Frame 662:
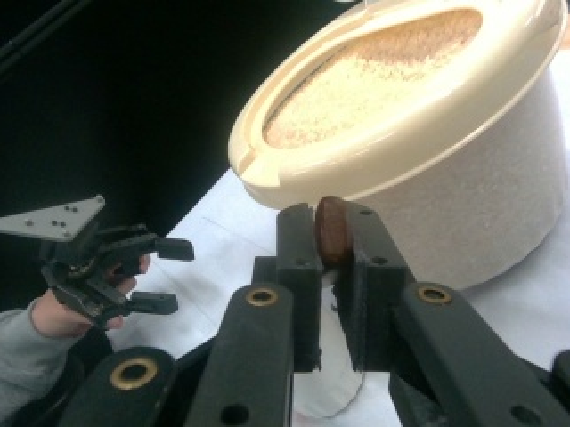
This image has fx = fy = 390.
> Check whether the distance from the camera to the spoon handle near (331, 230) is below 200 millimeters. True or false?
True
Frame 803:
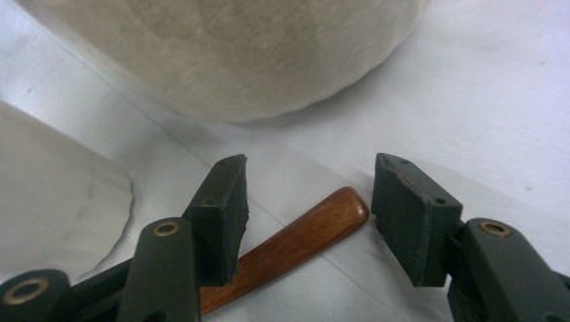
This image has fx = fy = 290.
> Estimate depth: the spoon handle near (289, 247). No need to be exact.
109 millimeters
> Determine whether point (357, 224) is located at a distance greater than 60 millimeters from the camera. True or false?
True
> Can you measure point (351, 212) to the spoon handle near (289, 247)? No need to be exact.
26 millimeters
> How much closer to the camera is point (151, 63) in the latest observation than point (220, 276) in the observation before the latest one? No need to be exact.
355 millimeters
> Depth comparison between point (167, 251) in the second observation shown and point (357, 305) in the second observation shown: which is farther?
Point (357, 305) in the second observation shown
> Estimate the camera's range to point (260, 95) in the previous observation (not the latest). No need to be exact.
289 millimeters
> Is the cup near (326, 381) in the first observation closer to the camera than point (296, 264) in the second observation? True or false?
False
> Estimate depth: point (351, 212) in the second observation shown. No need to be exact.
105 millimeters
